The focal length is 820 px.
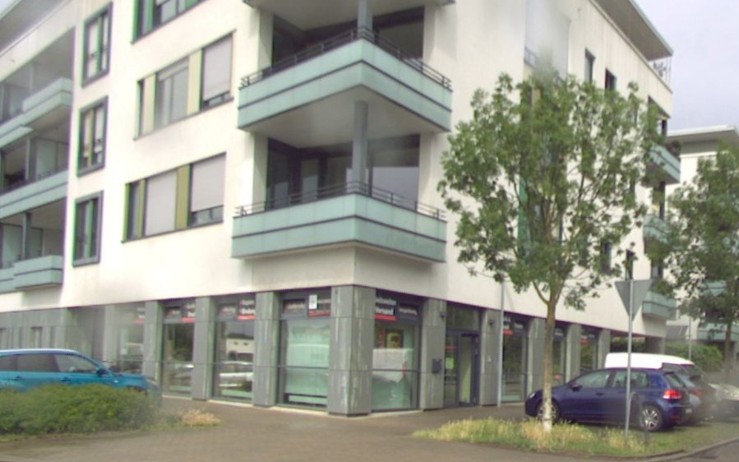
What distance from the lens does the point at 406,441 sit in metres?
15.3

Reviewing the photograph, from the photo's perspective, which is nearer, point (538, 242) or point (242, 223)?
point (538, 242)

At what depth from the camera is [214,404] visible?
82.8 ft

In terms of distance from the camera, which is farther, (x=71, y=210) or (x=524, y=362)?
(x=71, y=210)

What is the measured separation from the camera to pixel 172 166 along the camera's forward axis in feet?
94.6

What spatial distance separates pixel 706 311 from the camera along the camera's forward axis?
26.4m

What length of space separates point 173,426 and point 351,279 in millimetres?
5173

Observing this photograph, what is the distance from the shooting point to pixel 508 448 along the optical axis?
1418 cm

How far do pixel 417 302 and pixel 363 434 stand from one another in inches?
240

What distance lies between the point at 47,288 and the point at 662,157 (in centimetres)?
2834

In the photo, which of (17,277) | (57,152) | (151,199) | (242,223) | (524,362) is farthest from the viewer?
(57,152)

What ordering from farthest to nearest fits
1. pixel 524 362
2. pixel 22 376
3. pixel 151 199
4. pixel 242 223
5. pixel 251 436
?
pixel 151 199 > pixel 524 362 > pixel 242 223 > pixel 22 376 > pixel 251 436

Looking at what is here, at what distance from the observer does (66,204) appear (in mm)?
37563

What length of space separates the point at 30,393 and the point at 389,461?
29.8ft

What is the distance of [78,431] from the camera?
16056mm

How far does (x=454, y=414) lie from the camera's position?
75.1ft

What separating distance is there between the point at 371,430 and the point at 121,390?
5.82 metres

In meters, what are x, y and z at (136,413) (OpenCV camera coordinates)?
(-4.46, 3.49, 16.72)

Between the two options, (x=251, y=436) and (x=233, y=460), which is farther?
(x=251, y=436)

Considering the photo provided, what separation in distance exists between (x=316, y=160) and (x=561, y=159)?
493 inches

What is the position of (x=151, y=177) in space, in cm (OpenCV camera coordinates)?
(-723, -164, 3007)

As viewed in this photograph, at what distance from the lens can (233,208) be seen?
82.5 feet

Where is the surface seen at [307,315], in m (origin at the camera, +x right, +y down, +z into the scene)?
(-1.57, 2.13, 21.73)
